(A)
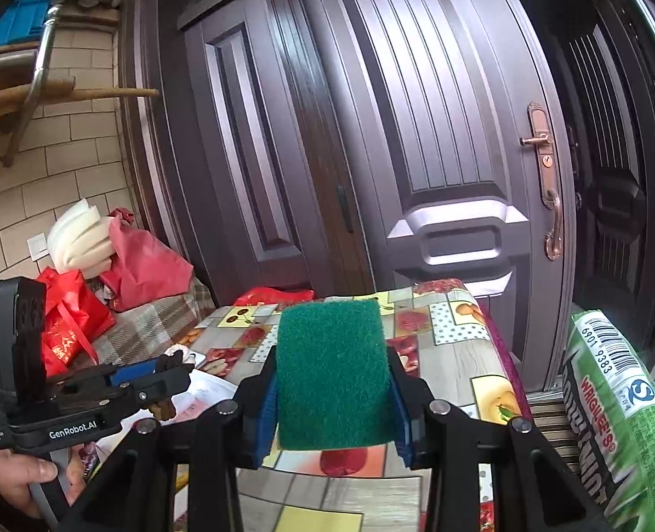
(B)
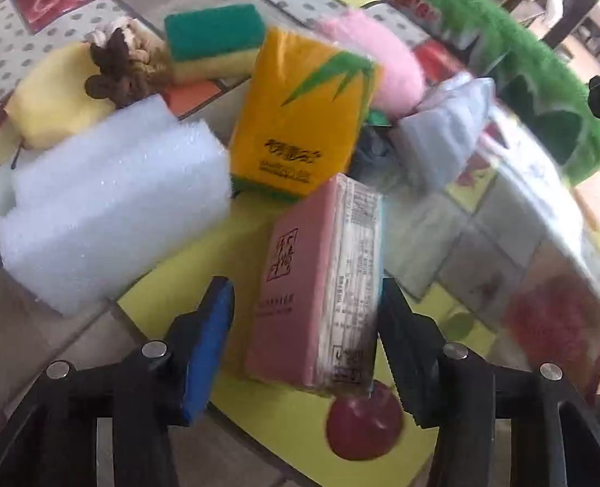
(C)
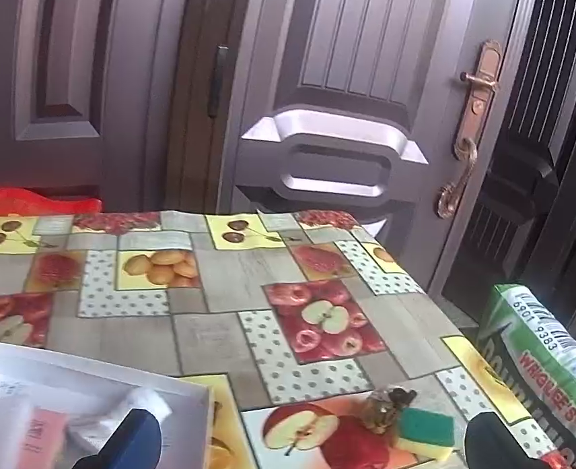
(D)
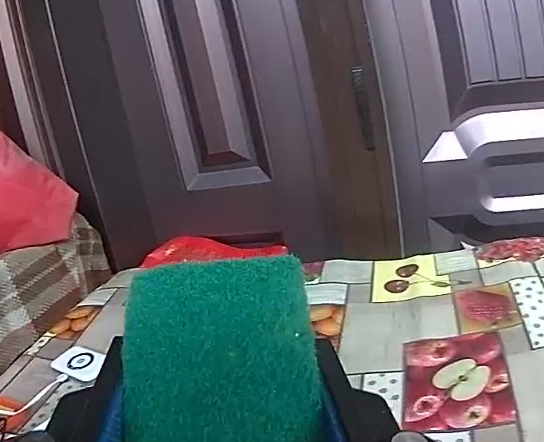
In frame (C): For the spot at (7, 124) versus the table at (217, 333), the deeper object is the spot at (7, 124).
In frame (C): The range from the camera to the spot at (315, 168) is 103.6 centimetres.
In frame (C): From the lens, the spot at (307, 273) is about 63.0 centimetres away.
